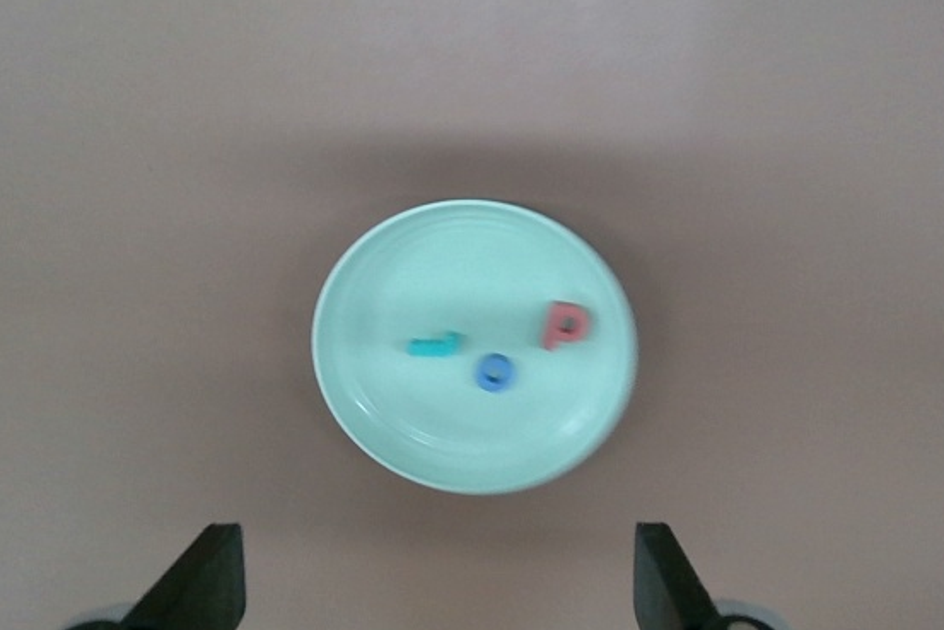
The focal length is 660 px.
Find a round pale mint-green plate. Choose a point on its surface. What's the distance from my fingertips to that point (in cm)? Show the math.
Where the fingertips would meet: pixel (441, 537), depth ≈ 16.4 cm
Round pale mint-green plate: pixel (475, 270), depth ≈ 41.7 cm
Ahead = object depth − fingertip depth = 41.7 − 16.4 = 25.3 cm
Right of the fingertips ≈ 0.5 cm
Down from the fingertips ≈ -7.3 cm
Total distance = √(ahead² + right² + down²) = √(25.3² + 0.5² + (-7.3)²) = 26.3 cm
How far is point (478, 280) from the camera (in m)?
0.419
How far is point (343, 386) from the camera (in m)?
0.430
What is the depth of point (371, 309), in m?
0.426
